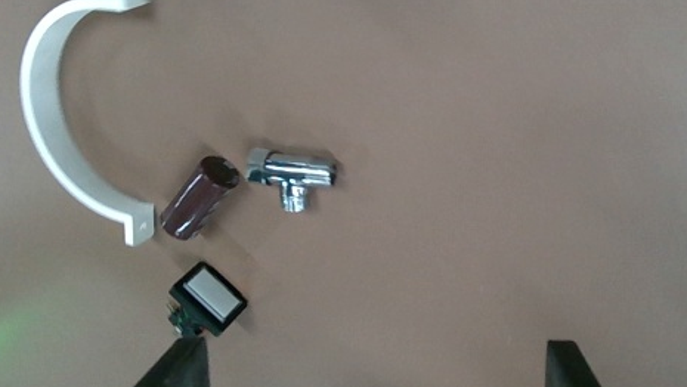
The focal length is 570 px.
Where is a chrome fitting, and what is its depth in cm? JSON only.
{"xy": [293, 175], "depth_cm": 37.5}
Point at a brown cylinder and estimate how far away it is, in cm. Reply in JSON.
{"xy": [200, 197], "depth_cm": 39.2}
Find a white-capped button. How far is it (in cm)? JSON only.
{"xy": [213, 300], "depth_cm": 42.1}
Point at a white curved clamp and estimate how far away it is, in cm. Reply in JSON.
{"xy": [53, 121], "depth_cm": 42.5}
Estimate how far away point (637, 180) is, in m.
0.338
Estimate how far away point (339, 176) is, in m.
0.387
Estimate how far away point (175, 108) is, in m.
0.402
